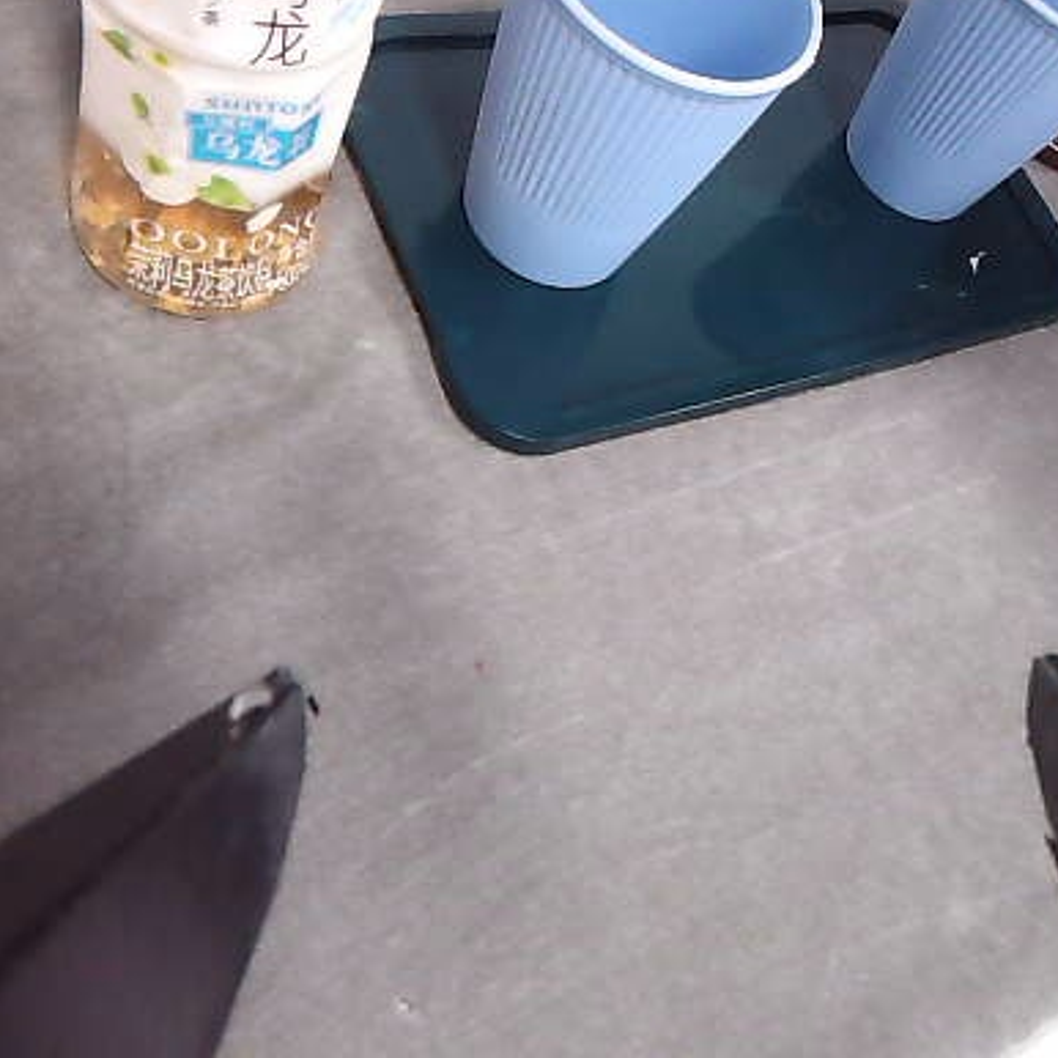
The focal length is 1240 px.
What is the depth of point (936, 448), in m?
0.429
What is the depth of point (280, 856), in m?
0.115
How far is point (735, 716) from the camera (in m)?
0.349
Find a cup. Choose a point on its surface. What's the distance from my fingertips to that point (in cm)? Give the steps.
Where the fingertips would meet: pixel (679, 700), depth ≈ 12.3 cm
Cup: pixel (664, 9), depth ≈ 36.9 cm
Ahead = object depth − fingertip depth = 36.9 − 12.3 = 24.6 cm
Right of the fingertips ≈ -0.3 cm
Down from the fingertips ≈ -14.6 cm
Straight-line distance = √(ahead² + right² + down²) = √(24.6² + (-0.3)² + (-14.6)²) = 28.6 cm
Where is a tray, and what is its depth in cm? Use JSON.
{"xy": [788, 283], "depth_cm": 43.3}
